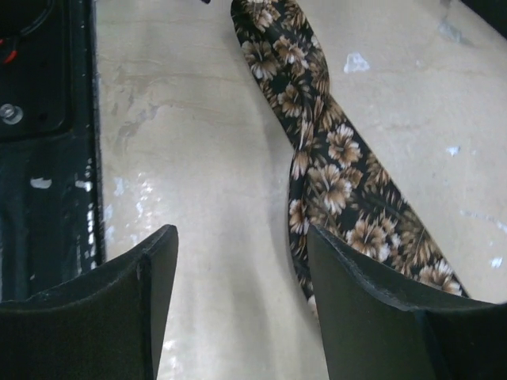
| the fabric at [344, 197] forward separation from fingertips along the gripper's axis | 49 millimeters |
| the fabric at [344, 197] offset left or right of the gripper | right by 62 millimeters |
